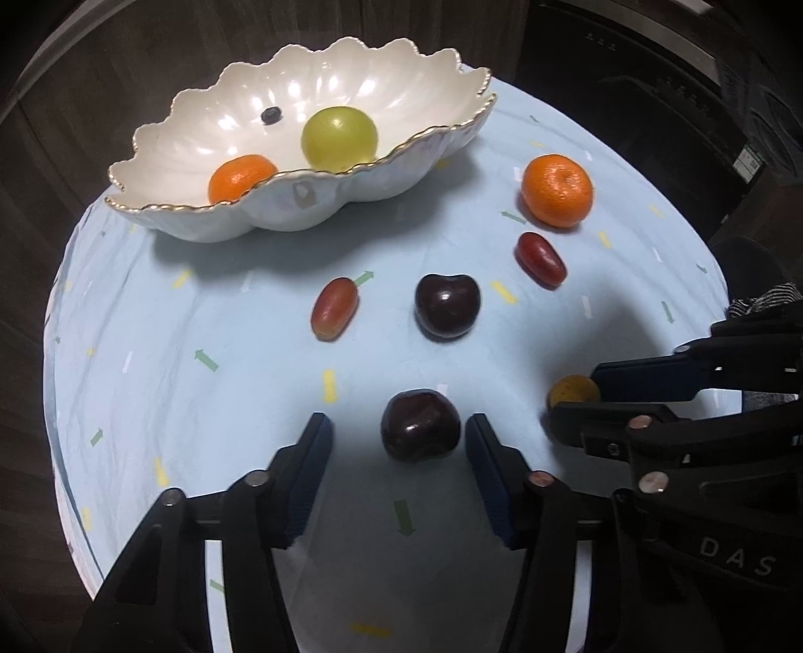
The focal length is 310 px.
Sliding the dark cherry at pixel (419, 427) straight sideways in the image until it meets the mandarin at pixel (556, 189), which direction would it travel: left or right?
right
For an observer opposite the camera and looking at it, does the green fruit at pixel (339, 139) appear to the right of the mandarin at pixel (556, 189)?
yes
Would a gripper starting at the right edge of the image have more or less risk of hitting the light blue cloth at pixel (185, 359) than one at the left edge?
less
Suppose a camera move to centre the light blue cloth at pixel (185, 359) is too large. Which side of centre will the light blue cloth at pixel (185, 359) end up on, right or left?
right
